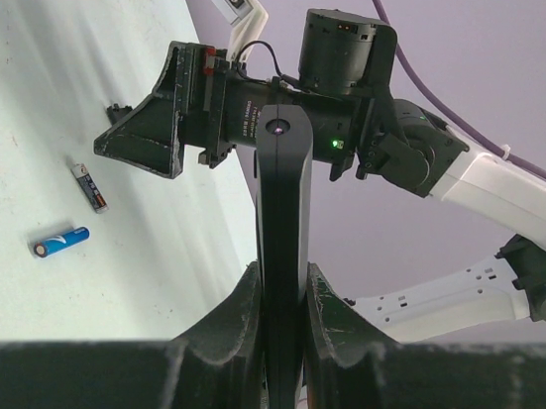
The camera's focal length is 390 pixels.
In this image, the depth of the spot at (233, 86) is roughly 32.5 centimetres.
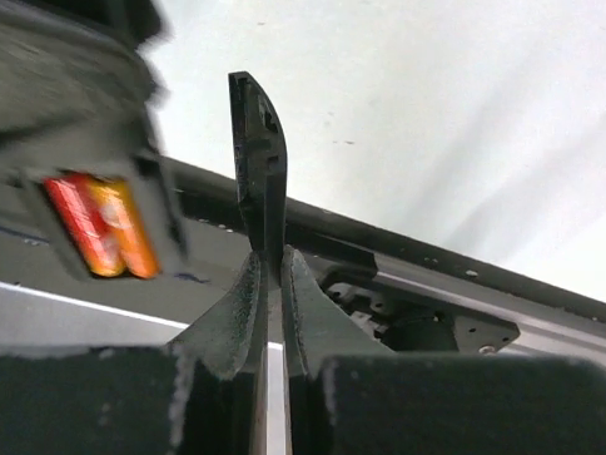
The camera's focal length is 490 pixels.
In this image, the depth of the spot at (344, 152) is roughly 30.2 centimetres.
